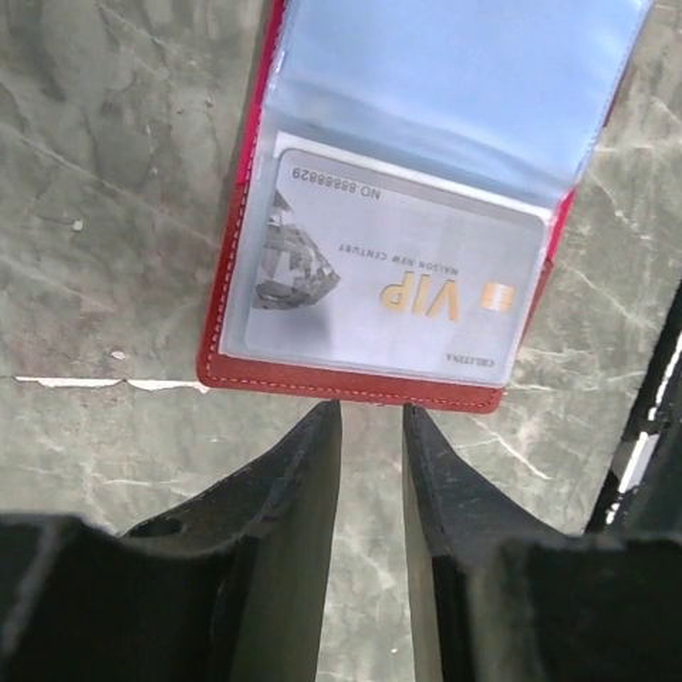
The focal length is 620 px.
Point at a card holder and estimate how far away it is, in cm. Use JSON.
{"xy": [408, 174], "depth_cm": 17.0}
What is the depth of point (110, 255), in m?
0.157
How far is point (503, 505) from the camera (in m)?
0.087
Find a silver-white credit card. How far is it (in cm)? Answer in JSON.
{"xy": [399, 262], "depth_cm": 17.7}
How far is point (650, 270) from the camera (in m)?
0.226
